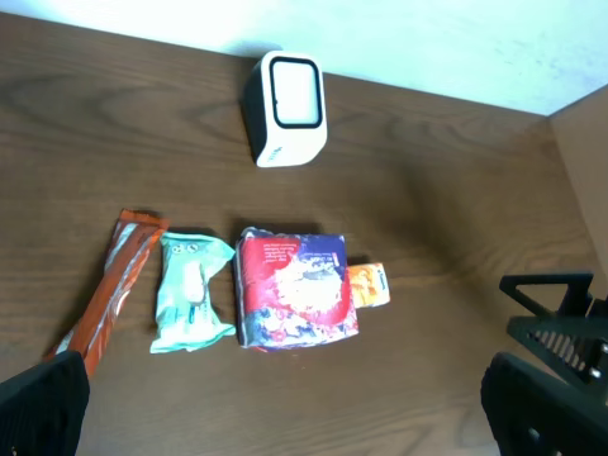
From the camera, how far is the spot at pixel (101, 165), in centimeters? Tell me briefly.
42.6 centimetres or so.
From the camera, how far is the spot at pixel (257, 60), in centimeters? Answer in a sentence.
The depth is 58.1 centimetres.
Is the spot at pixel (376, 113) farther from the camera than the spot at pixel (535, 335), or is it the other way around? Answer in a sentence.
The spot at pixel (376, 113), it's more distant.
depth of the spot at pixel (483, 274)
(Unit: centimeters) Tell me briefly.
About 70.5 centimetres.
